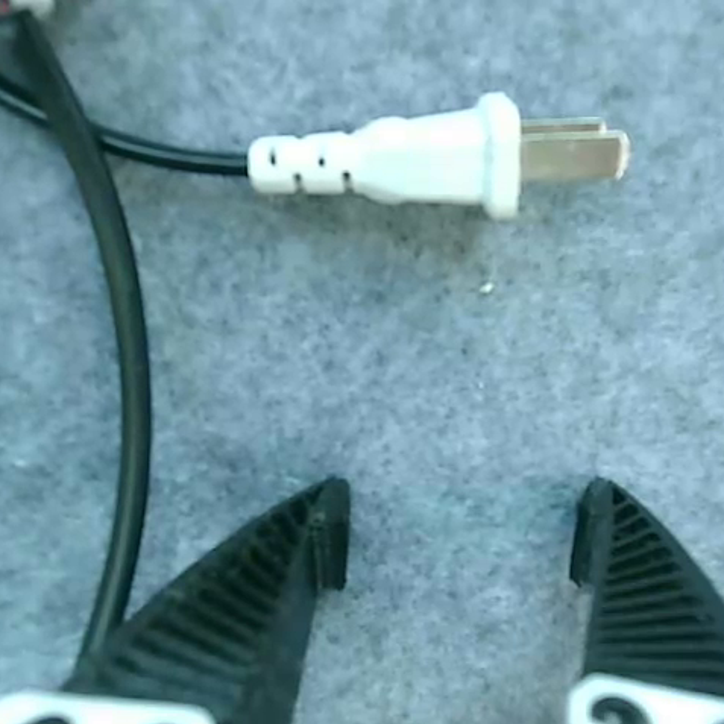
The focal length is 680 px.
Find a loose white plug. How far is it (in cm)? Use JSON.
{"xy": [410, 152], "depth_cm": 10.7}
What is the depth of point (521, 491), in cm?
13.2
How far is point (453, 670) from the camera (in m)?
0.136
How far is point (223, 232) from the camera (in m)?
0.122
